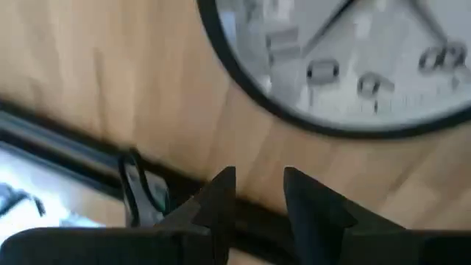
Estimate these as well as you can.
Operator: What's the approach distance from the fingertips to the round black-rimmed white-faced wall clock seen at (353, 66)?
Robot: around 0.085 meters
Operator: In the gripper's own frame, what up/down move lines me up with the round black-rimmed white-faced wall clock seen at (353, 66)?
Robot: 0.043 meters up
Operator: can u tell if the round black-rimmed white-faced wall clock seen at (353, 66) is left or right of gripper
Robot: right
